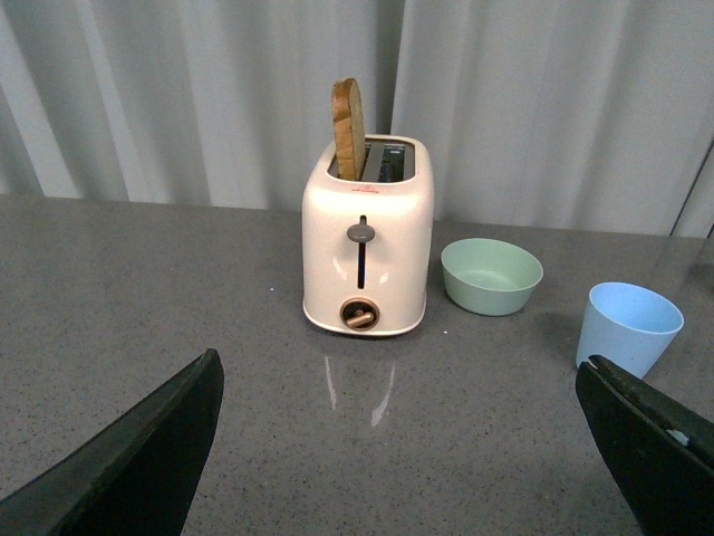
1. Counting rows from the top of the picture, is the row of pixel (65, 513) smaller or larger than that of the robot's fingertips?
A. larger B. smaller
A
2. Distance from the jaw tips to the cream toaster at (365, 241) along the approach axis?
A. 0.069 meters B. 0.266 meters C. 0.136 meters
B
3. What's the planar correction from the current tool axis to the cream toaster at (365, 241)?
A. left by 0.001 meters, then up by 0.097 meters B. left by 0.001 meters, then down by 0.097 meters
B
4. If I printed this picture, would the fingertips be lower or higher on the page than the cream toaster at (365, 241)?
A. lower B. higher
A
